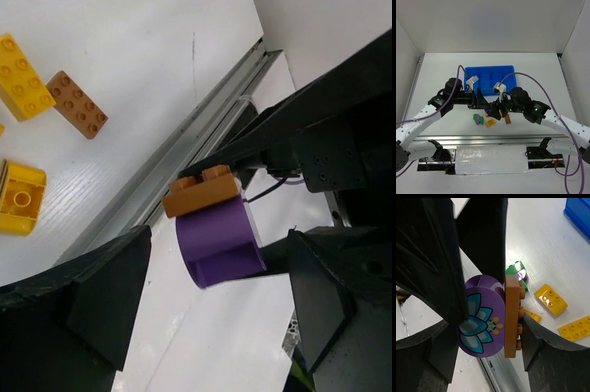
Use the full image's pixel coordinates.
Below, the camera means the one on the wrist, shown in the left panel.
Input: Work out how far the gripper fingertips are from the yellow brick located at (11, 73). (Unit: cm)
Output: Approximately 23.7 centimeters
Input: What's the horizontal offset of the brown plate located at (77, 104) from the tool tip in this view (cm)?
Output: Left: 14.8 centimeters
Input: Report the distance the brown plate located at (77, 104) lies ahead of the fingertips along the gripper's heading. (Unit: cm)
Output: Approximately 19.3 centimeters
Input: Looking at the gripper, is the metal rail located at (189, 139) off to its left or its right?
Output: Left
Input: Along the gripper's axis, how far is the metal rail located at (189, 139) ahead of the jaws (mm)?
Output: Approximately 293 millimeters
